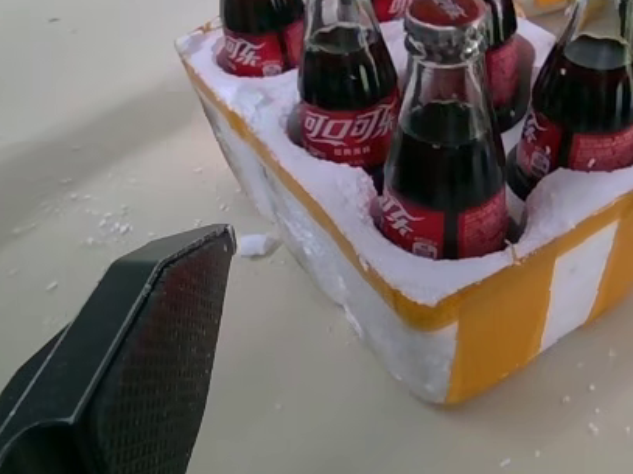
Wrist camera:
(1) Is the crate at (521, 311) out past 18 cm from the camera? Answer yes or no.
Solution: Yes.
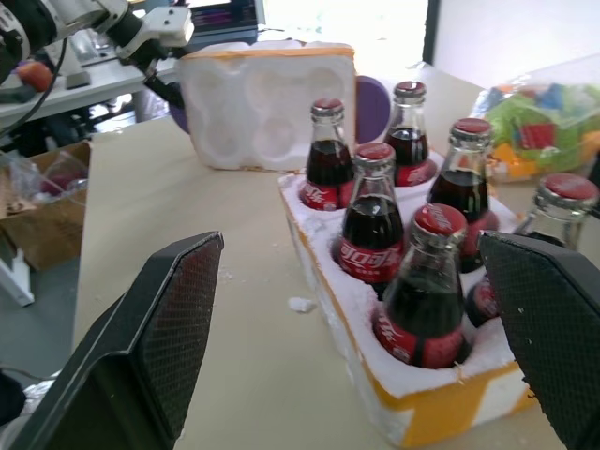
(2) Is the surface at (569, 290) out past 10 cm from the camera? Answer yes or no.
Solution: No.
